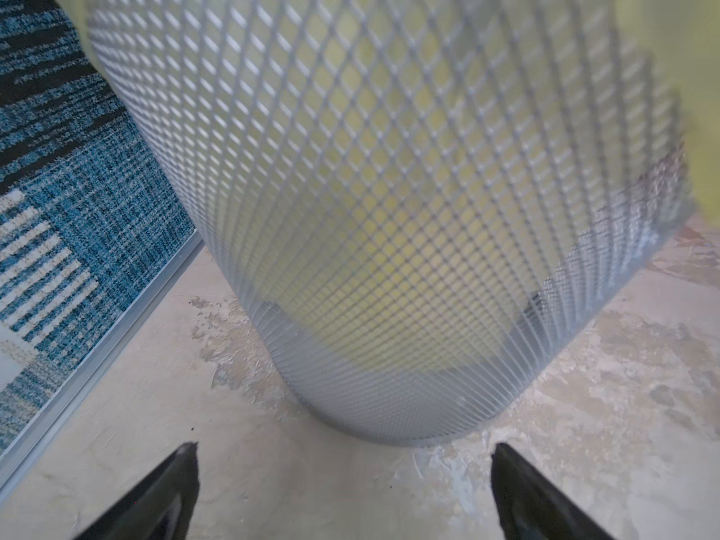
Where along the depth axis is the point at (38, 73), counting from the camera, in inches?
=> Maybe 8.7 in.
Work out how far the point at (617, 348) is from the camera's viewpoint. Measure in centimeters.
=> 20.5 cm or so.
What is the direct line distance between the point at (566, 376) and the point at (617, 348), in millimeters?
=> Roughly 43 mm.
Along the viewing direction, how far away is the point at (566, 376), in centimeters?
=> Close to 19.5 cm.
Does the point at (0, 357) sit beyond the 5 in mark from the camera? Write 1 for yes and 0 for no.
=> 1
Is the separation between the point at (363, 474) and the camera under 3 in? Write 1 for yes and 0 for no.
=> 0
